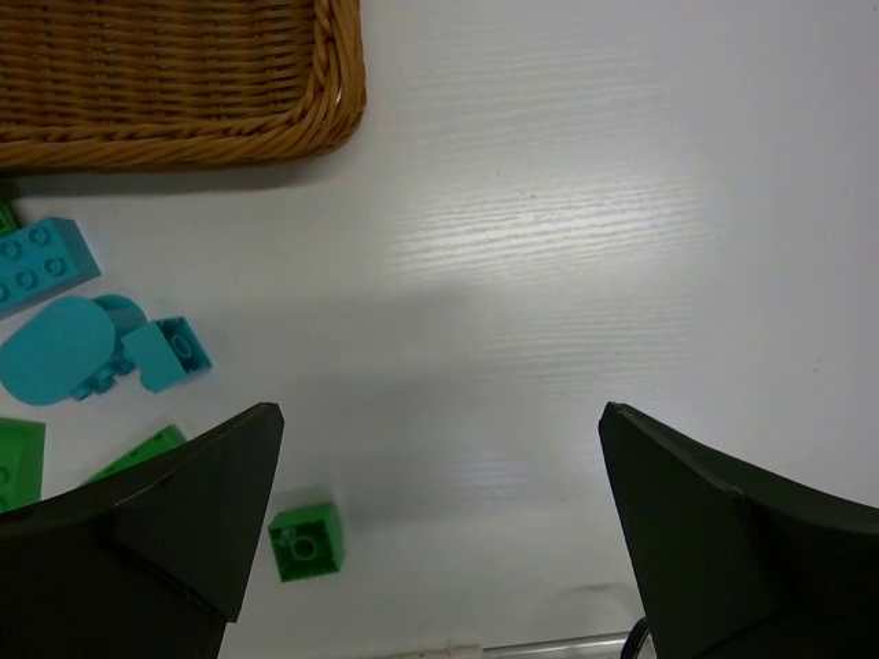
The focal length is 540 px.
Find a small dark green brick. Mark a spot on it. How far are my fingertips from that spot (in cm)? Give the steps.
Where the fingertips would meet: pixel (439, 414), depth ≈ 14.9 cm
Small dark green brick: pixel (305, 540), depth ≈ 28.2 cm
Ahead = object depth − fingertip depth = 28.2 − 14.9 = 13.3 cm
Right of the fingertips ≈ -7.3 cm
Down from the fingertips ≈ 8.6 cm
Straight-line distance = √(ahead² + right² + down²) = √(13.3² + (-7.3)² + 8.6²) = 17.4 cm
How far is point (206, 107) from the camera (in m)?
0.270
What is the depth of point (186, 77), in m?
0.268
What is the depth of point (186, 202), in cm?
28.0
